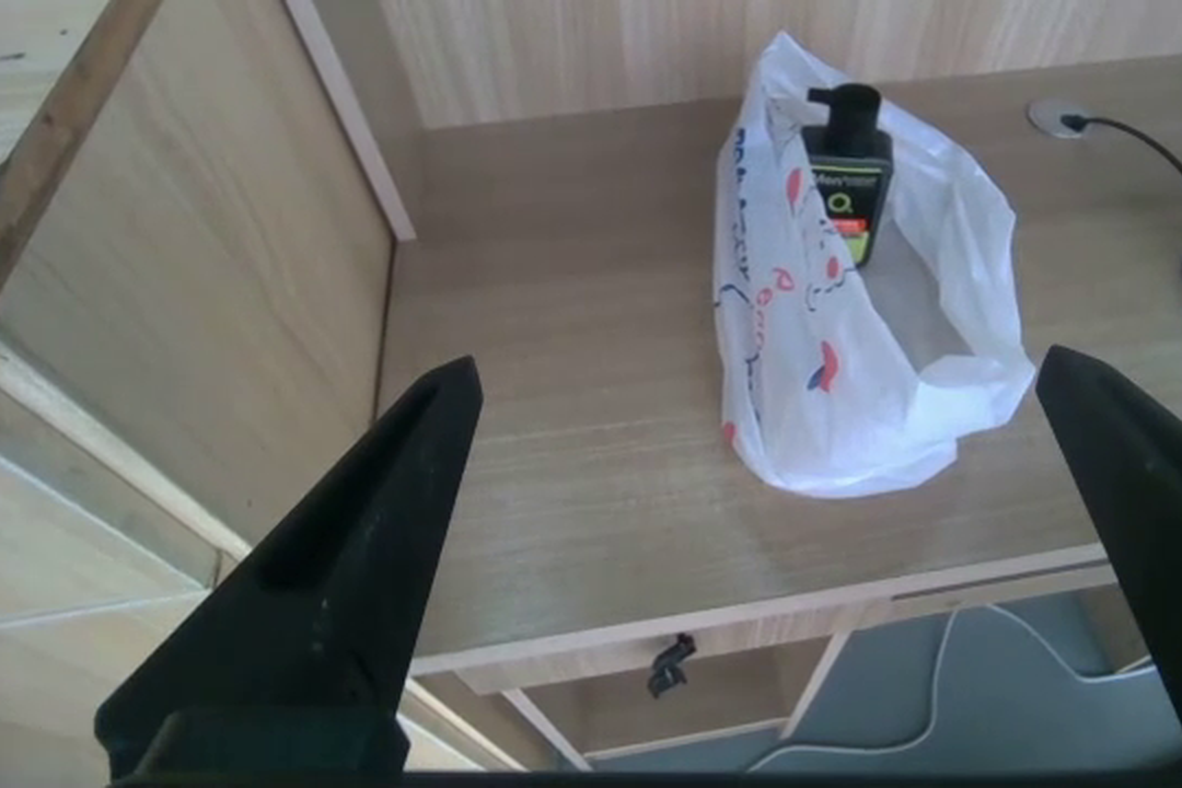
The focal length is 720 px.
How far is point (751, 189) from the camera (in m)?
0.456
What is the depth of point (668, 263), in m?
0.551
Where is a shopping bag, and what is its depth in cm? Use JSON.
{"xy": [865, 351], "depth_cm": 34.3}
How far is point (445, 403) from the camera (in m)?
0.111
